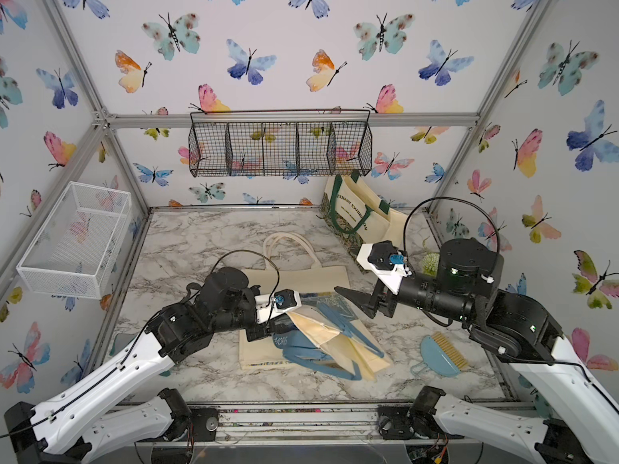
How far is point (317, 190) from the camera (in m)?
1.193
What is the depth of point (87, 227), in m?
0.921
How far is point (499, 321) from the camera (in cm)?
39.0
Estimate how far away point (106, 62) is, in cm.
84.8
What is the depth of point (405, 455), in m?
0.716
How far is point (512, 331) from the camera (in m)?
0.373
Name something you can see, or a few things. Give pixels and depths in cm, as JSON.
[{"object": "aluminium base rail", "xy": [401, 423], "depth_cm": 75.0}]
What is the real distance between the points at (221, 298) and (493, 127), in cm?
97.9
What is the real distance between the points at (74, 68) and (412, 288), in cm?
99.2
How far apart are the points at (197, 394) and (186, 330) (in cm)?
43.2
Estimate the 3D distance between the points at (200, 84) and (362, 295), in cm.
77.7
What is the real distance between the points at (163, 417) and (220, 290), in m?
0.339
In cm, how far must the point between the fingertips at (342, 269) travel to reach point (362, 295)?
8.0
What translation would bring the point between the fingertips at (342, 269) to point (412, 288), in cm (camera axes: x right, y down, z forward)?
8.8, 2.0, -8.8
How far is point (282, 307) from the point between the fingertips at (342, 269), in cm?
13.1
